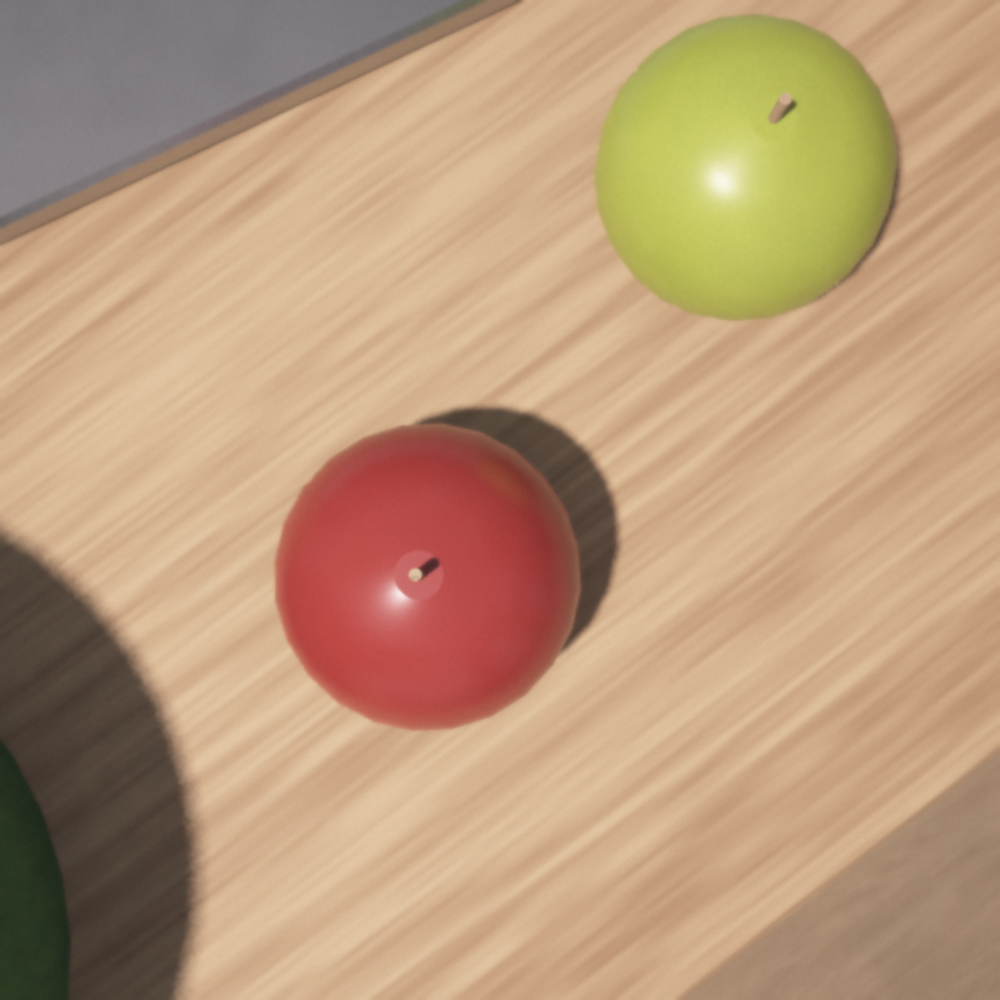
From where the picture was taken, pixel (120,126) is about 30.5 centimetres away.
In this image, the depth of pixel (392,487) is roughly 24.8 centimetres.
Pixel (172,137) lies at roughly 30.5 centimetres from the camera.
The depth of pixel (653,68) is 26.3 centimetres.
The range from the camera to pixel (385,142) is 31.7 centimetres.
